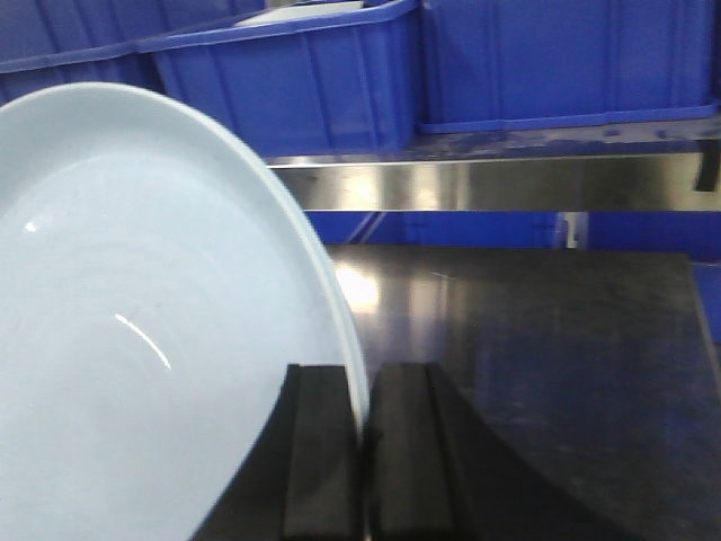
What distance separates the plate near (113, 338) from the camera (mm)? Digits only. 163
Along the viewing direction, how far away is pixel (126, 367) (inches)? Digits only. 6.3
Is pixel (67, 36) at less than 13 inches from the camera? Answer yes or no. No
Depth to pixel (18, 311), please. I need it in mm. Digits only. 175
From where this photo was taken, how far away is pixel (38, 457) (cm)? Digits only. 16.8
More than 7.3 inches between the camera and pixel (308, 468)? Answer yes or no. No
